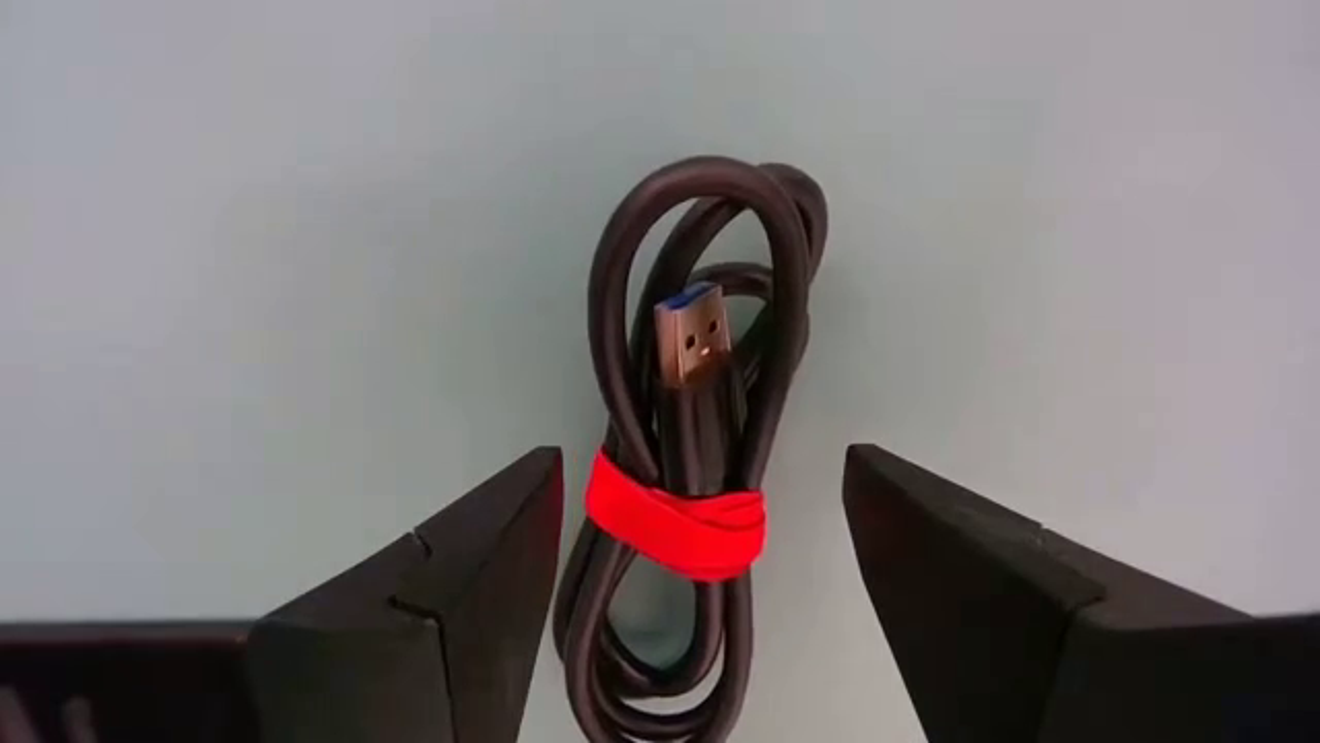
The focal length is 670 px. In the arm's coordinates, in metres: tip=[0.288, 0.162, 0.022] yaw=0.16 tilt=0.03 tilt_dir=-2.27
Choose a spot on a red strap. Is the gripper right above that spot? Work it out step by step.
Red strap: at (698, 535)
Going straight down, the gripper lands at: (720, 484)
Offset right in the image ≈ -0.003 m
Offset up in the image ≈ -0.009 m
Image right, in the arm's axes = (cos(yaw), sin(yaw)) = (cos(0.16), sin(0.16)) = (0.987, 0.159)
Image up, in the arm's axes = (-sin(yaw), cos(yaw)) = (-0.159, 0.987)
Move = offset right * image right + offset up * image up = -0.003 * (0.987, 0.159) + (-0.009) * (-0.159, 0.987) = (-0.002, -0.009) m
Target = tip + move = (0.288, 0.162) + (-0.002, -0.009) = (0.286, 0.153) m
Distance to move = sqrt((-0.002)^2 + (-0.009)^2) = 0.009 m
Lined up (within 0.02 m)? 0.009 < 0.02, so yes
